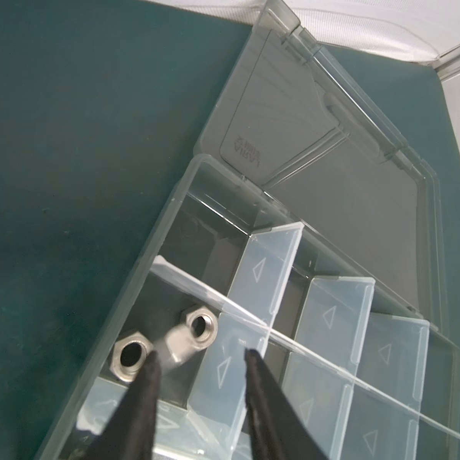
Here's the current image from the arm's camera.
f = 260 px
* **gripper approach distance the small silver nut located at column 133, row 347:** 4.7 cm
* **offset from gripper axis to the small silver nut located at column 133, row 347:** 4.1 cm to the left, 4.5 cm down
